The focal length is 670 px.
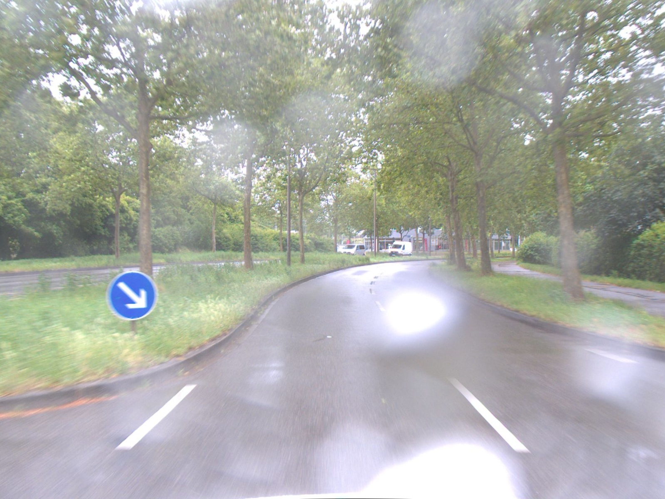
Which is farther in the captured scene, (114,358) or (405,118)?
(405,118)

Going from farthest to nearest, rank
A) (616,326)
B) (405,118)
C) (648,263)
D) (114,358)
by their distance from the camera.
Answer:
(648,263), (405,118), (616,326), (114,358)

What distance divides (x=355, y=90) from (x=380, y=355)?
453 inches

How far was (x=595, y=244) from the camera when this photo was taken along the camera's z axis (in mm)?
42996

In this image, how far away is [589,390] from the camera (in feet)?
24.6

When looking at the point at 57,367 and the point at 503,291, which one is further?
the point at 503,291

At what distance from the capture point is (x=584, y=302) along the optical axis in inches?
655

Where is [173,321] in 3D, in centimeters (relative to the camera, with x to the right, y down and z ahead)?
(-222, 96, 948)

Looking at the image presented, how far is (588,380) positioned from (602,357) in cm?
226

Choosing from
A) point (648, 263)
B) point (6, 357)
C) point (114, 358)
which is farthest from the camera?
point (648, 263)

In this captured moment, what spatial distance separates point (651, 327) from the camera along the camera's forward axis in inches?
473

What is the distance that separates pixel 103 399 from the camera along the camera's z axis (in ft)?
27.5

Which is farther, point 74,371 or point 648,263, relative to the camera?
point 648,263

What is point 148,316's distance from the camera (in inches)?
343

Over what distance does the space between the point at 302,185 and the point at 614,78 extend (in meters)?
31.8

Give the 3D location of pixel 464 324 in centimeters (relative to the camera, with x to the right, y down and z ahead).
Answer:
(280, 153, 1416)

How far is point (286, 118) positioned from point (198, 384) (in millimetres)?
15808

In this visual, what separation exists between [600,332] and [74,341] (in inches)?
352

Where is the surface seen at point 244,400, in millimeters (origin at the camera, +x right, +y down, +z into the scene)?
(-1122, 1845, 8647)

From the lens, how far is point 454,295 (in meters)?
22.2

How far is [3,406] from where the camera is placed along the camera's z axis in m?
6.33

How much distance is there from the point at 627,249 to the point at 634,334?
28561 millimetres

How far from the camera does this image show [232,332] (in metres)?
10.9
